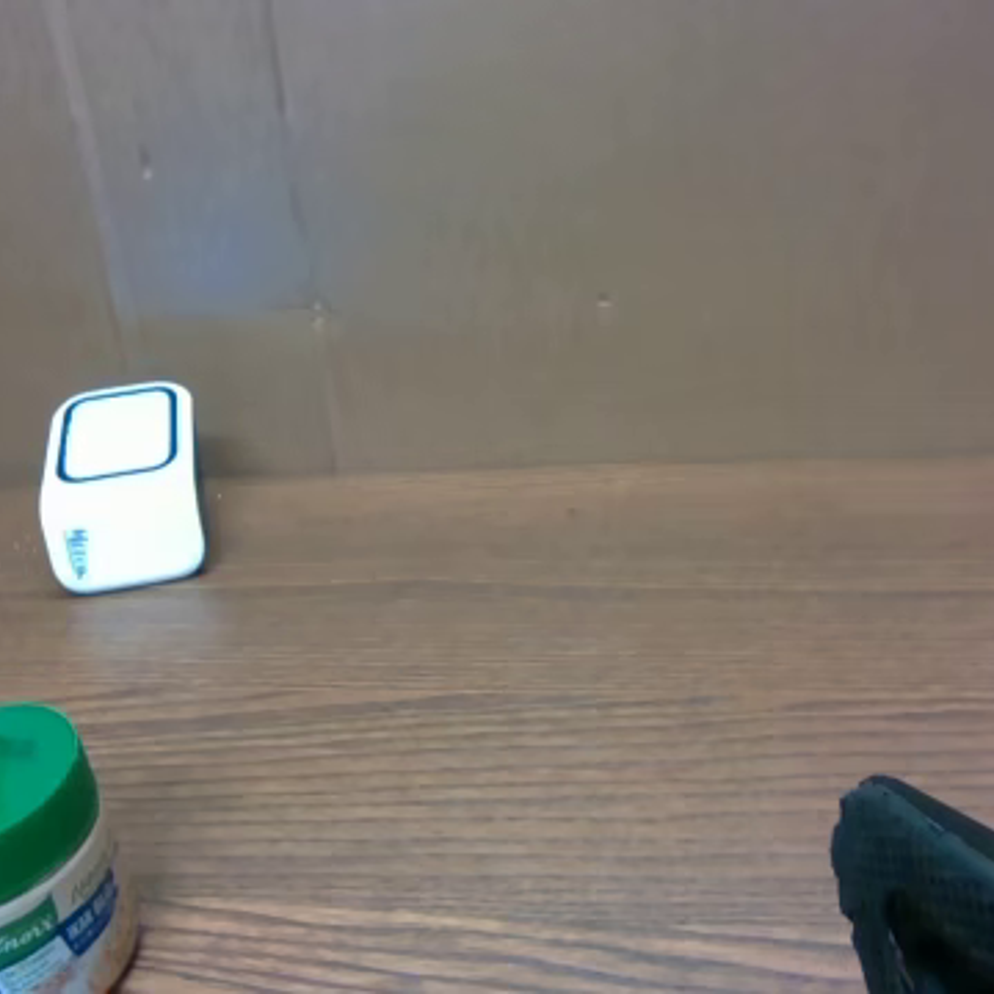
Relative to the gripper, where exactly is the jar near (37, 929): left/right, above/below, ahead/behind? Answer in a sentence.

In the tool frame, the jar near (37, 929) is offset from the fingertips by 11.0 cm left, 15.2 cm down and 11.0 cm forward.

